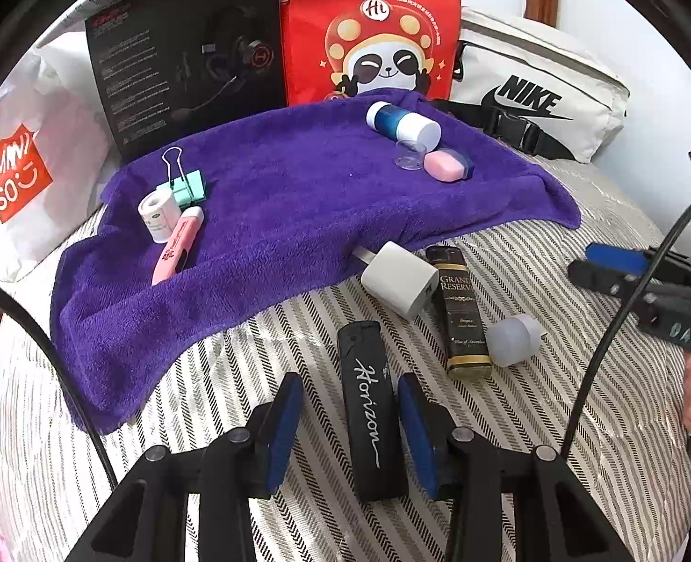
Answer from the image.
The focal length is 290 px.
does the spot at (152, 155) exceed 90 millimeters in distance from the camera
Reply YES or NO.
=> YES
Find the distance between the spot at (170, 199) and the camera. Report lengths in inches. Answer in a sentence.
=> In camera coordinates, the spot at (170, 199) has a depth of 6.5 inches.
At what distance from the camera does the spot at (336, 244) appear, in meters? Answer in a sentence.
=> The estimated depth of the spot at (336, 244) from the camera is 0.136 meters.
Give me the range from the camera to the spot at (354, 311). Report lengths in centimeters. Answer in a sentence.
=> The spot at (354, 311) is at a depth of 14.7 centimeters.
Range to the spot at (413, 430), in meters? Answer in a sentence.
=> The spot at (413, 430) appears at a camera distance of 0.084 meters.
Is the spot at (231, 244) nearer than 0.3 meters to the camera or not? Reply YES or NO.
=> YES
